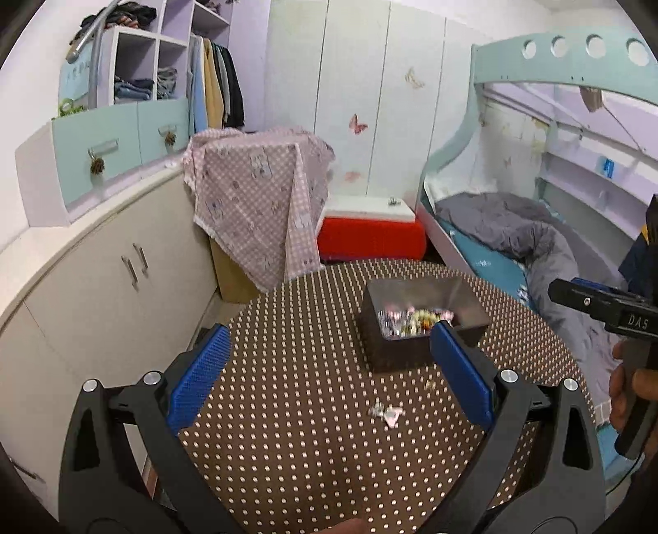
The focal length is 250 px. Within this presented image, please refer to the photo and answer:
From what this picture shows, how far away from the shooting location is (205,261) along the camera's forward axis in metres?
1.11

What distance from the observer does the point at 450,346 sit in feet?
0.29

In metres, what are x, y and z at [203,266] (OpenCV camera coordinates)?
(-0.599, 0.058, 1.101)

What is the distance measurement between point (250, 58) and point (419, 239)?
1.56m

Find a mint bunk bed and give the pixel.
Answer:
[555,53]

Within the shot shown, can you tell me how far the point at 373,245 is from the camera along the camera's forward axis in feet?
5.05

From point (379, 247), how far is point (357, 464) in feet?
4.65

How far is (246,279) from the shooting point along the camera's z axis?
119.7cm

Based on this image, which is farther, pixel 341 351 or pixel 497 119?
pixel 497 119

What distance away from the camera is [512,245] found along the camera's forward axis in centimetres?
102.3

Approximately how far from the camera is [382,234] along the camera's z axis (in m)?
1.50

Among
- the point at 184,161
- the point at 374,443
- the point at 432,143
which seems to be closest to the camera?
the point at 374,443

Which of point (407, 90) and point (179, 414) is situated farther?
point (407, 90)

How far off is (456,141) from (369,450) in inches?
71.63

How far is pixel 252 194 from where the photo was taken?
0.97 m

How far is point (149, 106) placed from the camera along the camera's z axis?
623 millimetres

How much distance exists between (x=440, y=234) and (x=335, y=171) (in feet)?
2.60

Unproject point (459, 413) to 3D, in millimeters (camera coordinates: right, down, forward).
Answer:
(143, 176, 214)
